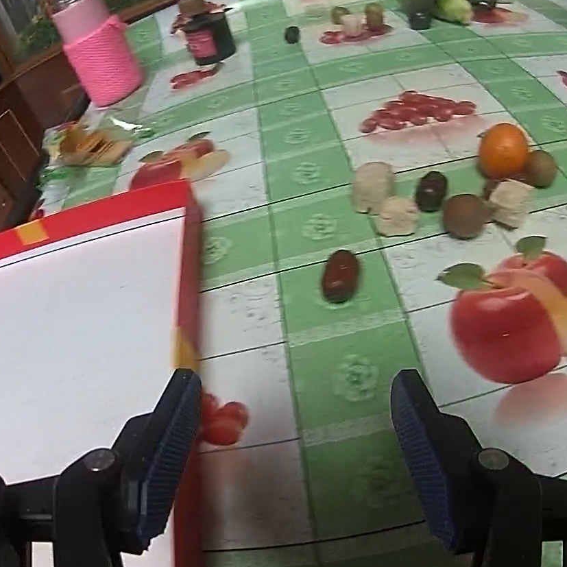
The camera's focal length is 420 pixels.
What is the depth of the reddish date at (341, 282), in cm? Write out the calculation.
Actual span ≈ 2.8 cm
Opposite edges: (341, 249), (341, 304)
Span in the image = 304 − 249 = 55 px
Depth = focal length × actual span ÷ span in the image = 420 × 2.8 ÷ 55 = 21.4 cm
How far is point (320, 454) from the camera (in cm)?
16.4
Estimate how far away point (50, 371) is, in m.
0.21
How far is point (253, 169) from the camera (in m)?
0.30
